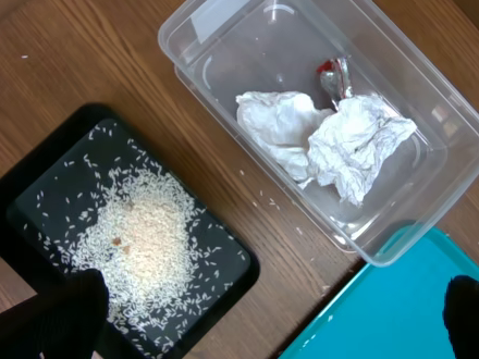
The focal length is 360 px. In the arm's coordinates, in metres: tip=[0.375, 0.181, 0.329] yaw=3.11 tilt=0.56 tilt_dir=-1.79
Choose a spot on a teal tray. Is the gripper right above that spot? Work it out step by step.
Teal tray: at (379, 321)
Where the gripper would land: (243, 216)
Error right in the image ~ 0.168 m
Error up in the image ~ -0.126 m
Image right, in the arm's axes = (cos(yaw), sin(yaw)) = (cos(3.11), sin(3.11)) = (-1.000, 0.032)
Image up, in the arm's axes = (-sin(yaw), cos(yaw)) = (-0.032, -1.000)
Move = error right * image right + error up * image up = 0.168 * (-1.000, 0.032) + (-0.126) * (-0.032, -1.000) = (-0.164, 0.131) m
New position = tip + move = (0.375, 0.181) + (-0.164, 0.131) = (0.211, 0.312) m
Distance to move = sqrt((-0.164)**2 + 0.131**2) = 0.210 m
Lined up (within 0.02 m)? 0.210 >= 0.02, so no
